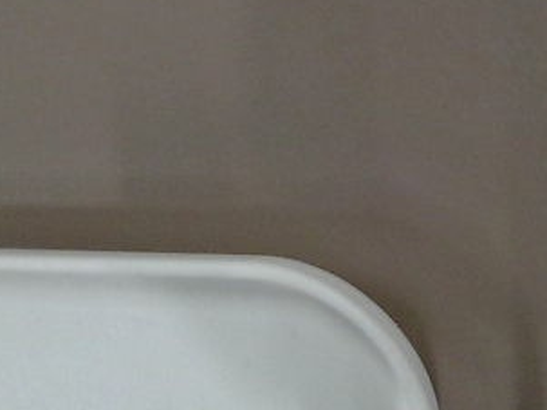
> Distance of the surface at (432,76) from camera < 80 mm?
no
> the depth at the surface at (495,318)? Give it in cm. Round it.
About 15 cm from the camera.
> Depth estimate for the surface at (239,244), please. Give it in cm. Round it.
Estimated at 17 cm.
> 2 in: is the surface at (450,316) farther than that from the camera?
yes
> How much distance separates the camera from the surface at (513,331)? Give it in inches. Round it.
Close to 6 in.
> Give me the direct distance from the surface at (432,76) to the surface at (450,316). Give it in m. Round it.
Somewhere around 0.04 m.
